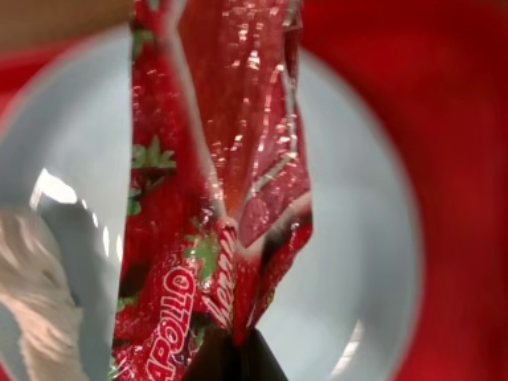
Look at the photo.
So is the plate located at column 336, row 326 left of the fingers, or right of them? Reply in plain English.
It's right for the plate.
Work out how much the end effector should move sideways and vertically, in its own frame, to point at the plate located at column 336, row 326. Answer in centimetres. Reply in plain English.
You'd move 4.2 cm right and 5.2 cm down.
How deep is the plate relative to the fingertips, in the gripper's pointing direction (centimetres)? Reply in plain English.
Roughly 6.5 cm ahead of the tips.
